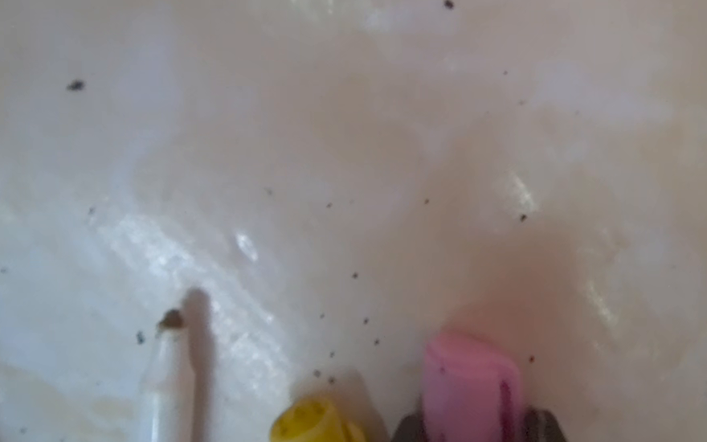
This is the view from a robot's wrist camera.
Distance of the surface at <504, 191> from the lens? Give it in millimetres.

88 millimetres.

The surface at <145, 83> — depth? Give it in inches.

3.6 inches.

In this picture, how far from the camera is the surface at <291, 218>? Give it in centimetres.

9.5 centimetres.

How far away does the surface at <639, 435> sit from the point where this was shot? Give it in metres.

0.098 metres.

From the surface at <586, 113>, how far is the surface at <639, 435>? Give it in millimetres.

58 millimetres.

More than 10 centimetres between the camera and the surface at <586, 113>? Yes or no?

No.

